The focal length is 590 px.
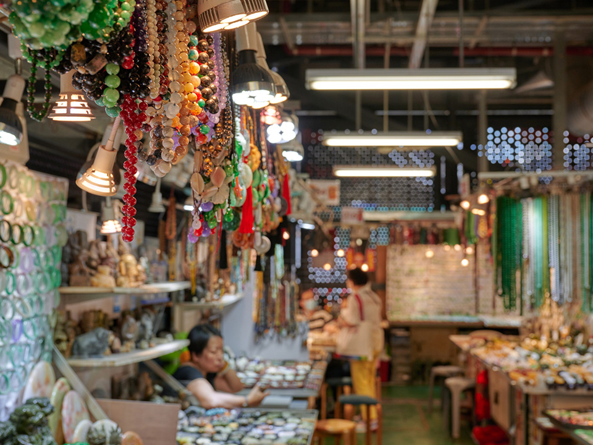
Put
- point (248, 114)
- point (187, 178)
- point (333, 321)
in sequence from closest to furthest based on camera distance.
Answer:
point (248, 114) → point (187, 178) → point (333, 321)

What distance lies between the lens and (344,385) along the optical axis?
24.1 ft

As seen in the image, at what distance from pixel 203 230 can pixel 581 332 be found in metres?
5.55

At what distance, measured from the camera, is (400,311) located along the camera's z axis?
11.1 m

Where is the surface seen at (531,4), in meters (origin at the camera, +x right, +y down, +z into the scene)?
(2.42, -2.25, 6.08)

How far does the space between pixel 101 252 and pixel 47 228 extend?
348mm

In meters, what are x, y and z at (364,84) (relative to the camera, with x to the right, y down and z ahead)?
(0.41, -0.82, 3.54)

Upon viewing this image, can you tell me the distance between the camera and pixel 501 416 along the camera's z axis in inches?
243

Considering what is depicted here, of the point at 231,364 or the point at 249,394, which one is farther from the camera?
the point at 231,364

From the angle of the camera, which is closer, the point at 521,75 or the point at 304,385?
the point at 304,385

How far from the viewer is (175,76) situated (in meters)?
1.36

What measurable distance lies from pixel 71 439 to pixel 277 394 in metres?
2.52

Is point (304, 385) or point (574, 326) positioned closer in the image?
point (304, 385)

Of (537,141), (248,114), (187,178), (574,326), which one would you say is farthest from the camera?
(537,141)

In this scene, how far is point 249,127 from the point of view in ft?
8.31

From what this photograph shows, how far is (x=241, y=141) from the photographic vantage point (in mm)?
2266

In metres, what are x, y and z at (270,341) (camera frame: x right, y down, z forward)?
(-0.29, 1.35, 6.72)

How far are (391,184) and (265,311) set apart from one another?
5408 millimetres

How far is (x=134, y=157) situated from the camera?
4.42 ft

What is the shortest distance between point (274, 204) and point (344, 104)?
21.5 ft

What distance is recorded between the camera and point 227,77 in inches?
75.7

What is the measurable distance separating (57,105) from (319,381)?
438cm

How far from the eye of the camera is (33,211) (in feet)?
9.25
